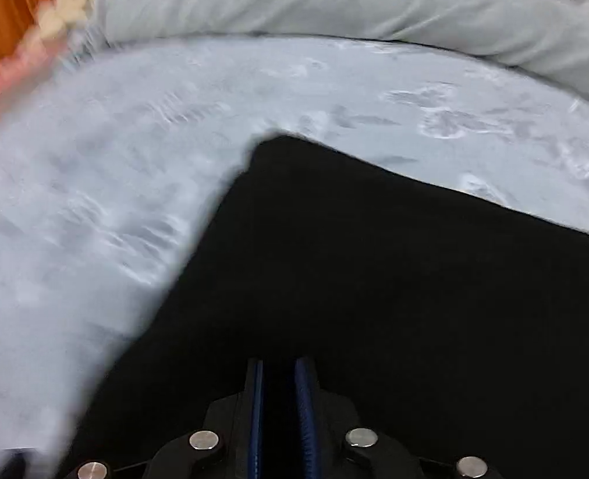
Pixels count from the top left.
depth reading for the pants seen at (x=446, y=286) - 15.5 cm
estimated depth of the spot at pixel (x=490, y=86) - 37.8 cm
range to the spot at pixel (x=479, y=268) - 15.9 cm
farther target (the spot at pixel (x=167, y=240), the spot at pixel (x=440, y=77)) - the spot at pixel (x=440, y=77)
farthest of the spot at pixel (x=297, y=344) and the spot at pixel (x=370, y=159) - the spot at pixel (x=370, y=159)
